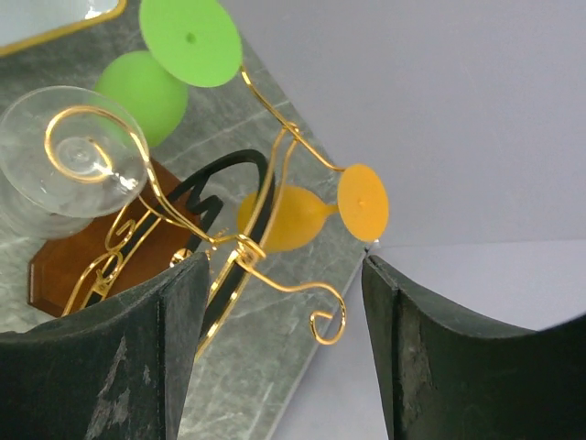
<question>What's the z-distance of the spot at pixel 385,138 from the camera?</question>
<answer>610 mm</answer>
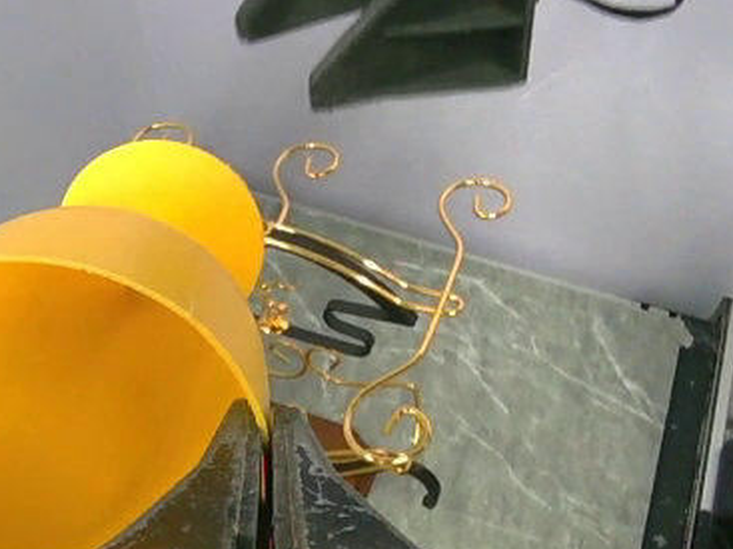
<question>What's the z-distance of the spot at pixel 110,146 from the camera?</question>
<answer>962 mm</answer>
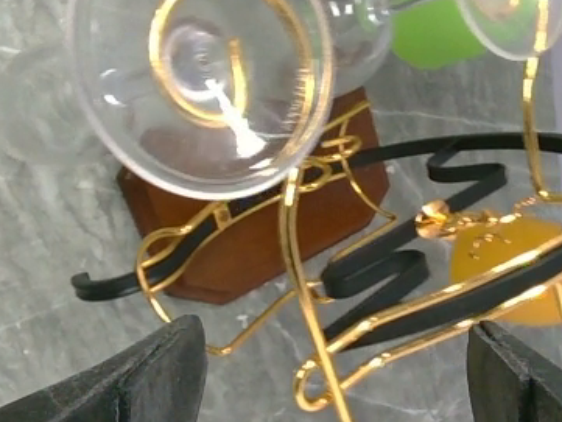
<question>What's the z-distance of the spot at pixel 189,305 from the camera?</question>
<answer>455 mm</answer>
